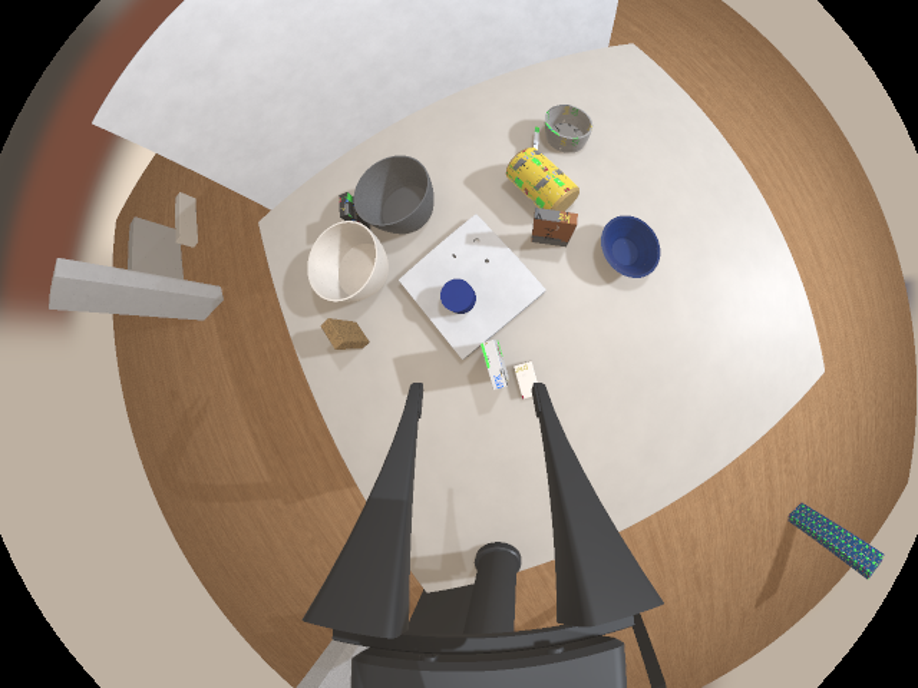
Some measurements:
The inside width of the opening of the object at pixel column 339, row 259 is 5.2 inches.
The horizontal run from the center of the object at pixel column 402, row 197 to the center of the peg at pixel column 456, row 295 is 8.2 inches.
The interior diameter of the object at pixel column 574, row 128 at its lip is 3.2 inches.
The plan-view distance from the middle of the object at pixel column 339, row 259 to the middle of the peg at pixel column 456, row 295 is 7.9 inches.
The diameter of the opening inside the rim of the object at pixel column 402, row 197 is 5.1 inches.
